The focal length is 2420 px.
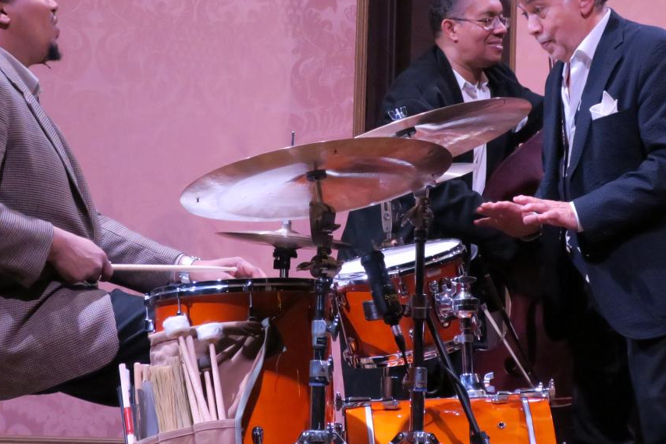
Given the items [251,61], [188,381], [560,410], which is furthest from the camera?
[251,61]

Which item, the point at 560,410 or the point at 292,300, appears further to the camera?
the point at 560,410

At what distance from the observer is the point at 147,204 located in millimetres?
8925

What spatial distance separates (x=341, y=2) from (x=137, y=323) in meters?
3.62

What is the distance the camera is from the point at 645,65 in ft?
20.0

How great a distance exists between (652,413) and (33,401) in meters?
3.29

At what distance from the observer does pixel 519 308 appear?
7.11m

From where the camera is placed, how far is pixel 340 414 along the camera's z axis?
5719 millimetres

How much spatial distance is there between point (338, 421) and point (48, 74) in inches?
137

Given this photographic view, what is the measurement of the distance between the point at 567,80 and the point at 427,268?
1197 millimetres

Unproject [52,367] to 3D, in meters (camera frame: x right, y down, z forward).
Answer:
(-0.63, 0.33, 5.38)

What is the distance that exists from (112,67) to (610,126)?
3.21 m

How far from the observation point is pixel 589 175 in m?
6.27

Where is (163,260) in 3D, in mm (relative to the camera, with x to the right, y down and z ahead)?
(-449, 101, 6403)

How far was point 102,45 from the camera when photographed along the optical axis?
29.5 ft

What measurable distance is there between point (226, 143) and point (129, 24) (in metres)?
0.58

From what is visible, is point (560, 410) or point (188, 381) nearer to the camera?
point (188, 381)

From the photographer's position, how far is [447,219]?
7.11 metres

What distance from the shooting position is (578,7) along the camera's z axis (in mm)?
6548

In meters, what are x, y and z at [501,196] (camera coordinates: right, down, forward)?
(0.50, -0.08, 7.21)

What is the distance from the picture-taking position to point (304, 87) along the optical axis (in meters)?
9.12

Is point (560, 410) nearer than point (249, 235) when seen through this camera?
No

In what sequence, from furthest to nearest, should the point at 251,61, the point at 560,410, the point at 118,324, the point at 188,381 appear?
the point at 251,61 > the point at 560,410 > the point at 118,324 > the point at 188,381
